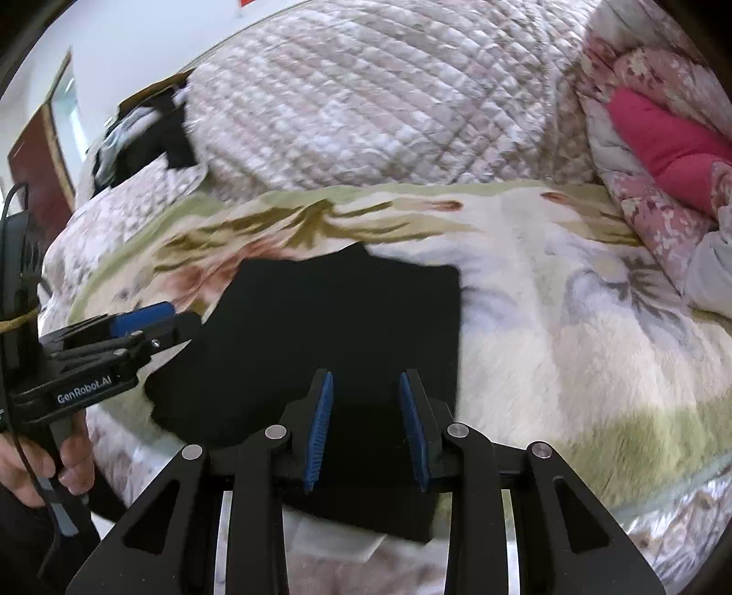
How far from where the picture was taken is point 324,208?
435 millimetres

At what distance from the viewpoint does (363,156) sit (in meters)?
0.469

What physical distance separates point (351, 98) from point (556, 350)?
0.535 meters

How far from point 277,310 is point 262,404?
0.081 metres

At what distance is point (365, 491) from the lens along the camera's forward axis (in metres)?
0.121

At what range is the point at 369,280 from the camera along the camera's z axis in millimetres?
234

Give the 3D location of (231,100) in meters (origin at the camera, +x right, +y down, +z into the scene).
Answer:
(-0.313, -0.488, 0.476)

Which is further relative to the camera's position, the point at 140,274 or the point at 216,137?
the point at 216,137

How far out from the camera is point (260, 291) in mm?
234

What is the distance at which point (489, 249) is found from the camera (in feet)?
0.861

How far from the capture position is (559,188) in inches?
13.33

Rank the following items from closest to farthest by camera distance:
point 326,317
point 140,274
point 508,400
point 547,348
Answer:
point 508,400, point 547,348, point 326,317, point 140,274

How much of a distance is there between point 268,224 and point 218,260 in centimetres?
10.8

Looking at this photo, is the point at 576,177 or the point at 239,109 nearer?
the point at 576,177

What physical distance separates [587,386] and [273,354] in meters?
0.210

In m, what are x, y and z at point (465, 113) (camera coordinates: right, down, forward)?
(0.173, -0.328, 0.372)

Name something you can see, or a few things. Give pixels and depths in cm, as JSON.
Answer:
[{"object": "pants", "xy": [343, 311], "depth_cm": 21.1}]

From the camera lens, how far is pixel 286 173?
0.532 meters
